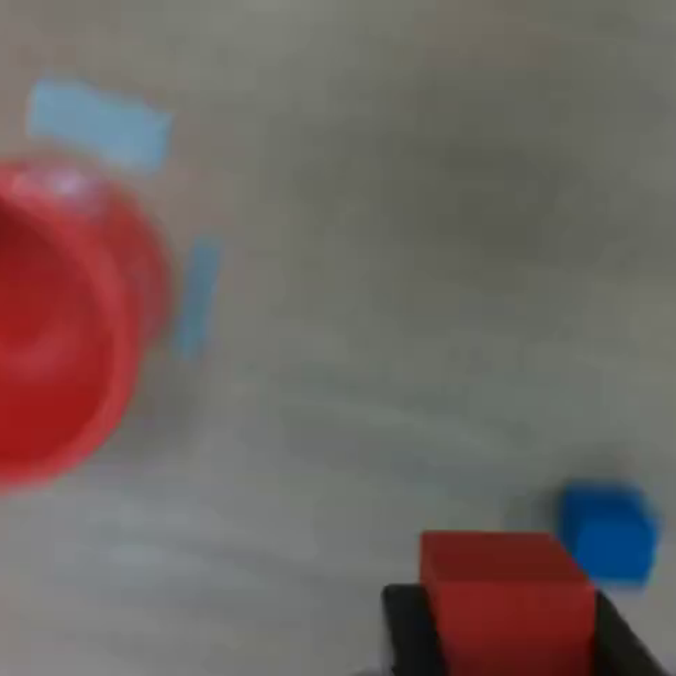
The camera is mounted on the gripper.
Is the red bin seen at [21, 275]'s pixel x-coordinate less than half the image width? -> yes
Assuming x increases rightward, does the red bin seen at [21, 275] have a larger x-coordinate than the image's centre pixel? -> no
